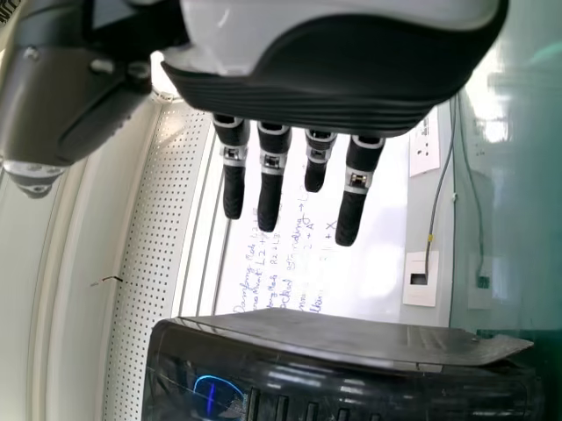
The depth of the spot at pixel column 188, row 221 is 90.9 centimetres.
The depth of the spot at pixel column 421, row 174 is 72.9 centimetres.
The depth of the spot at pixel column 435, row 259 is 64.7 centimetres.
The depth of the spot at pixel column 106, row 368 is 85.3 centimetres.
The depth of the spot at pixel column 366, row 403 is 15.9 centimetres.
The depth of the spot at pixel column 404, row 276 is 68.3 centimetres.
